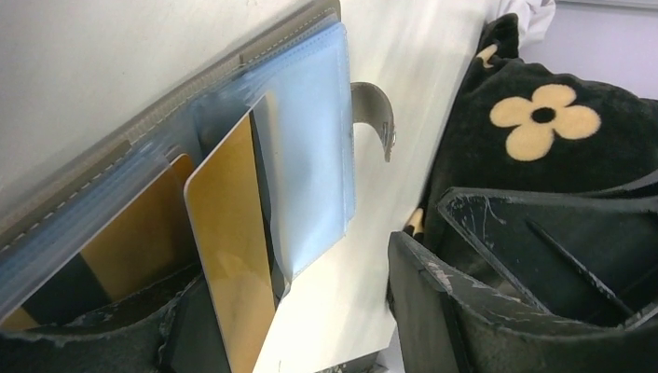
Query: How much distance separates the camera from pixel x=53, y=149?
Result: The z-distance from the camera to pixel x=53, y=149 is 3.0 inches.
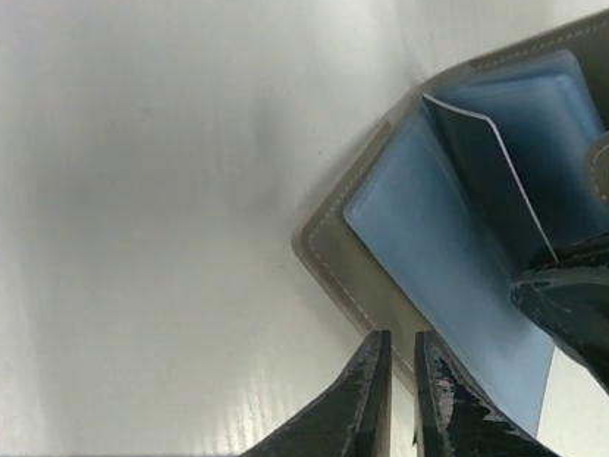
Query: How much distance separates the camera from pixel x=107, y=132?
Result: The z-distance from the camera to pixel x=107, y=132 is 6.4 inches.
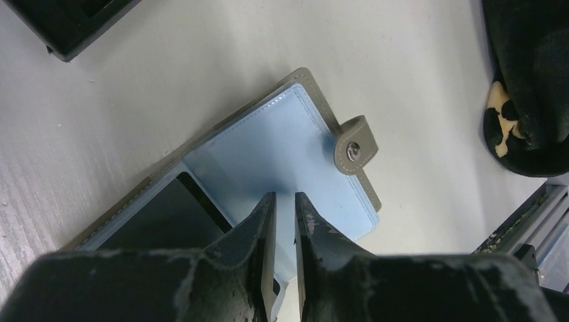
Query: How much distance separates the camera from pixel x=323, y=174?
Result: The z-distance from the camera to pixel x=323, y=174 is 6.4 inches.
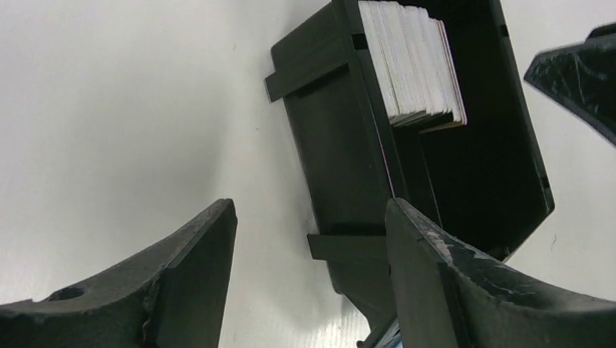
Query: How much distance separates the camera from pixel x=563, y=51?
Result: The z-distance from the camera to pixel x=563, y=51 is 5.6 inches.
